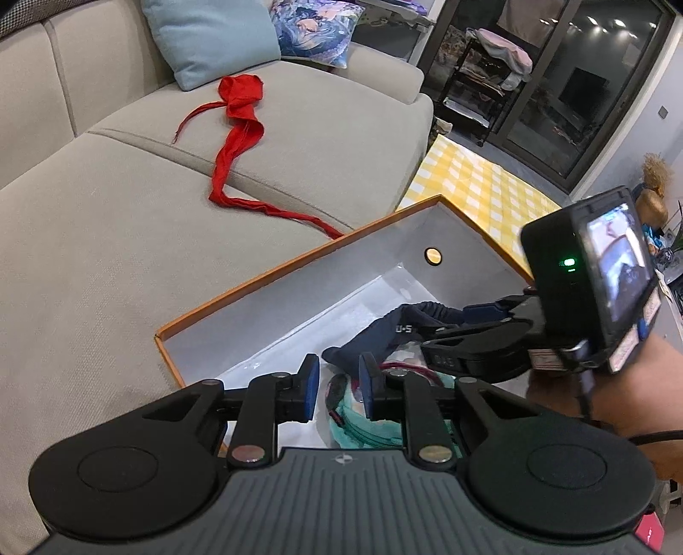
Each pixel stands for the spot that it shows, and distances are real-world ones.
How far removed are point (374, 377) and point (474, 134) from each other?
247.9 cm

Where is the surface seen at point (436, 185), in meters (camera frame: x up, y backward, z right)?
(0.186, -0.560, 0.174)

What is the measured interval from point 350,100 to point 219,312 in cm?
72.2

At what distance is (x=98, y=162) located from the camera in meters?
0.362

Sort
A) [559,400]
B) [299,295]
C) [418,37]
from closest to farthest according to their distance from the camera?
[559,400], [299,295], [418,37]

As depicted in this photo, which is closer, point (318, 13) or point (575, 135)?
point (318, 13)

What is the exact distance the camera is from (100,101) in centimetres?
43.6

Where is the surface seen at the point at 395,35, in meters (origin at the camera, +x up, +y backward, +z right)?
(1.804, -1.759, 0.378)

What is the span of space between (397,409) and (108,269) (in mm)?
324

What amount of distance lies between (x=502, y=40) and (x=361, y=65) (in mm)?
1423

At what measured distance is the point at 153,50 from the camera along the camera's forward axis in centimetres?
49.0

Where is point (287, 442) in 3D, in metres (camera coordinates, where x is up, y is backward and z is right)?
(-0.129, -0.237, -0.046)

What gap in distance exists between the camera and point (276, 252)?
0.358 metres

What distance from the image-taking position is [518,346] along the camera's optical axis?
0.141m

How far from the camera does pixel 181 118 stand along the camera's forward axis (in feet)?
1.526

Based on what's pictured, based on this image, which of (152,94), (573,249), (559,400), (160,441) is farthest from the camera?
(152,94)

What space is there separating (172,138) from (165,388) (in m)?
0.397

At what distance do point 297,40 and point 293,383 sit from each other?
1084mm

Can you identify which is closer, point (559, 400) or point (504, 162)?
point (559, 400)

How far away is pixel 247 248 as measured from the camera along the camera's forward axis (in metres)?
0.346

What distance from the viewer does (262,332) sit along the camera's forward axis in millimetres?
252

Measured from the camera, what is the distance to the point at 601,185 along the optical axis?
6.418 feet

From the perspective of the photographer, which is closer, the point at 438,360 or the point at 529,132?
the point at 438,360
